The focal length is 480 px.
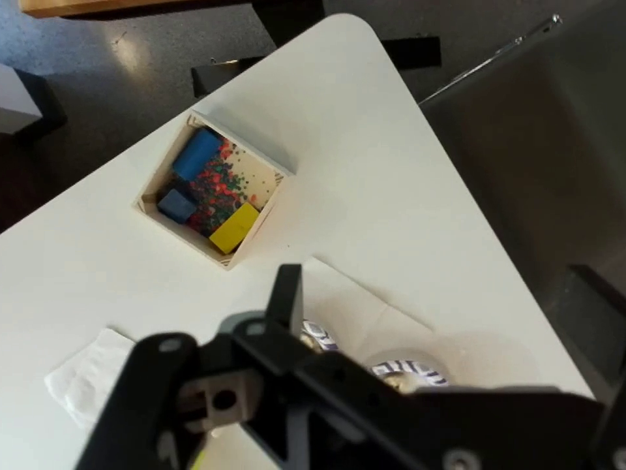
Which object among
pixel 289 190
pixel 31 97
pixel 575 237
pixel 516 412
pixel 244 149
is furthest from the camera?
pixel 31 97

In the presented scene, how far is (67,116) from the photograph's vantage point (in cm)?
144.8

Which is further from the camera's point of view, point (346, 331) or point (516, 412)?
point (346, 331)

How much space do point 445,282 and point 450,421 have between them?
539mm

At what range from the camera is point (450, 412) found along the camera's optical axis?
0.288ft

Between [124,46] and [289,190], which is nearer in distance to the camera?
[289,190]

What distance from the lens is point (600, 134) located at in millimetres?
918

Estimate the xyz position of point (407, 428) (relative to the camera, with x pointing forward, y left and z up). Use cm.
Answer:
(7.4, -1.5, -3.0)

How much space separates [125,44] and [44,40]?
0.236 meters

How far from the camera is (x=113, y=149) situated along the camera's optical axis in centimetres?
145.1

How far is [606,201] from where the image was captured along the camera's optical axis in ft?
3.056

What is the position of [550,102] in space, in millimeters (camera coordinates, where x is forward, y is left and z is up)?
(915, -466, 260)

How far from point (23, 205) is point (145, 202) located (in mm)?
955

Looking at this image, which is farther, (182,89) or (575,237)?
(182,89)

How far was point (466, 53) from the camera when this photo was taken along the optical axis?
4.166 ft

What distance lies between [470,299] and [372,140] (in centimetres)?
23.5

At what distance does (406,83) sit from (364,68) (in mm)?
775

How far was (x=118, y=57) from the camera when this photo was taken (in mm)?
1412

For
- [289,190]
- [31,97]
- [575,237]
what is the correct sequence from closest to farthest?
[289,190], [575,237], [31,97]

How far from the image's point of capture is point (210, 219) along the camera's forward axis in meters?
0.607

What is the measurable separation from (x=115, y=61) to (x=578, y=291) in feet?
4.977

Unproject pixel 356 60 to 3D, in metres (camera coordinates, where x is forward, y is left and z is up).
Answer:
(0.574, -0.053, 0.210)

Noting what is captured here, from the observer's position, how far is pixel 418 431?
7.3cm
